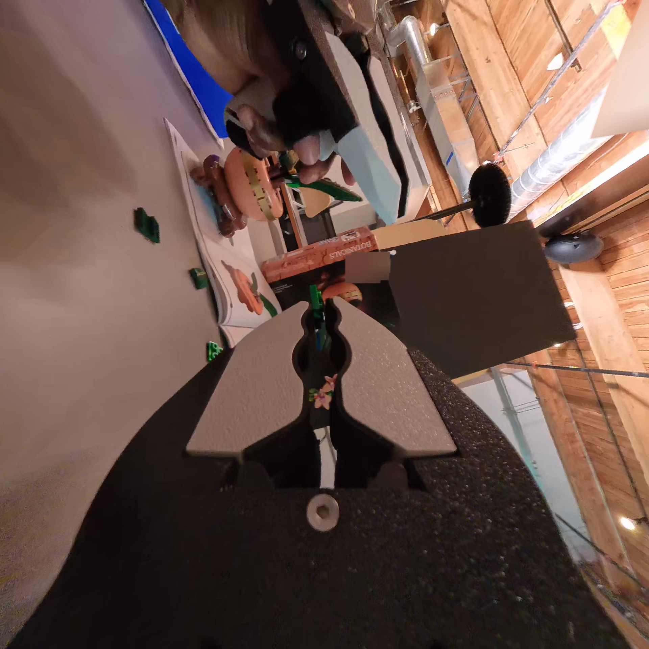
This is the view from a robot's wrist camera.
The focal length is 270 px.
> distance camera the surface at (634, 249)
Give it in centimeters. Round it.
243
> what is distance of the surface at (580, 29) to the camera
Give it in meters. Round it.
2.33
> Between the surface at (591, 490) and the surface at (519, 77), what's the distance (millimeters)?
5287
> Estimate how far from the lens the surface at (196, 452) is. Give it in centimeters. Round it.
6
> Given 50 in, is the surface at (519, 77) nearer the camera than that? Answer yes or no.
no
